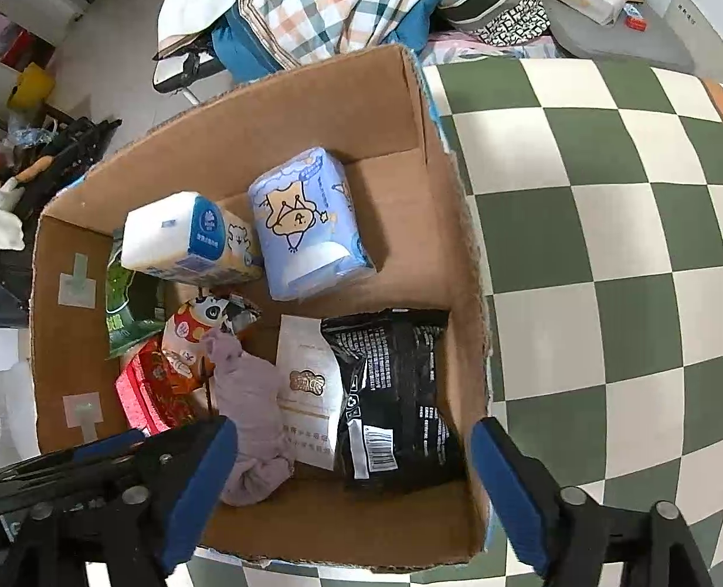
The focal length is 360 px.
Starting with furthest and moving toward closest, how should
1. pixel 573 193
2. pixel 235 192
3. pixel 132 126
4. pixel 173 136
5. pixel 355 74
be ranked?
1. pixel 132 126
2. pixel 235 192
3. pixel 573 193
4. pixel 173 136
5. pixel 355 74

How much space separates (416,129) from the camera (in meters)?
0.230

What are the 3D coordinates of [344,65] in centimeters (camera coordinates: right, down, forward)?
(-0.8, -12.4, 16.9)

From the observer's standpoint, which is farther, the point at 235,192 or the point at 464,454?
the point at 235,192

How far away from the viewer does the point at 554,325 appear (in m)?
0.224

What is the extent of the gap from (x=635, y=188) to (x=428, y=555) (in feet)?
0.949

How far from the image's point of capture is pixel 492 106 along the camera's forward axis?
25.2cm

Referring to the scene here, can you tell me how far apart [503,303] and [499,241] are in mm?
44

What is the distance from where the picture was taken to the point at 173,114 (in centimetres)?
131.2

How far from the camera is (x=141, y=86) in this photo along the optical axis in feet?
4.689

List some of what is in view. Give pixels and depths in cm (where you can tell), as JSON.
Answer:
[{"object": "cardboard box", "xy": [449, 231]}, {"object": "table", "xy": [619, 256], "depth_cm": 21.7}, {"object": "black snack bag", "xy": [390, 396], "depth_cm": 20.4}, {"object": "purple cloth", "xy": [249, 432], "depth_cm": 20.3}]

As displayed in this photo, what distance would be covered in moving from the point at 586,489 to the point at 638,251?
0.594ft

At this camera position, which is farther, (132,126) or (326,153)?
(132,126)

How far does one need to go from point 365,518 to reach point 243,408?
0.099m

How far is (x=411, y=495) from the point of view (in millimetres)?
195

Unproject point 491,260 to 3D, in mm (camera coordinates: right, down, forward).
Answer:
(89, -24, 239)

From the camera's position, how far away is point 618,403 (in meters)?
0.204

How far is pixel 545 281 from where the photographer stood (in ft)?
0.751
